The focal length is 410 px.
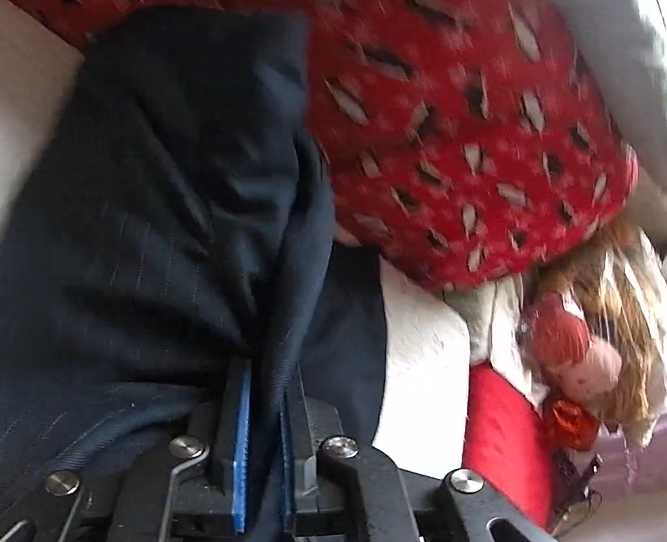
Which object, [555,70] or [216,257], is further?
[555,70]

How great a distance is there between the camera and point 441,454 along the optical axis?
1.310 ft

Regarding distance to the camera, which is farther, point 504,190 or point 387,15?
point 504,190

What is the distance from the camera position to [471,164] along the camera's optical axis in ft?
1.205

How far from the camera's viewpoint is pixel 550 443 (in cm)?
72.4

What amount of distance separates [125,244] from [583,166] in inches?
16.06

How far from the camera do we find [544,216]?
16.54 inches

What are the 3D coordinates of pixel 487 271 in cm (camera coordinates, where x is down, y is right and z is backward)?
(0.2, 20.9, -52.0)

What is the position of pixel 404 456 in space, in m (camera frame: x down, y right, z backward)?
(0.176, 0.073, -0.355)

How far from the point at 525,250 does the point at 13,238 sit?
20.33 inches

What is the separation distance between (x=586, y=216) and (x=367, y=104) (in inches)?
11.65

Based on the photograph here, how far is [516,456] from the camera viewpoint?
611 millimetres

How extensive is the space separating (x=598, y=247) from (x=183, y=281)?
2.480ft

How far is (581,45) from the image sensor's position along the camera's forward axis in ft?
0.772

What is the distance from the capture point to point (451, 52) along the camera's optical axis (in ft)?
0.874

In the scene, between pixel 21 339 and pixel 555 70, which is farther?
pixel 555 70

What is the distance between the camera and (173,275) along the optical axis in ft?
0.453

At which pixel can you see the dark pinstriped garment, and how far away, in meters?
(165, 241), 0.142 meters
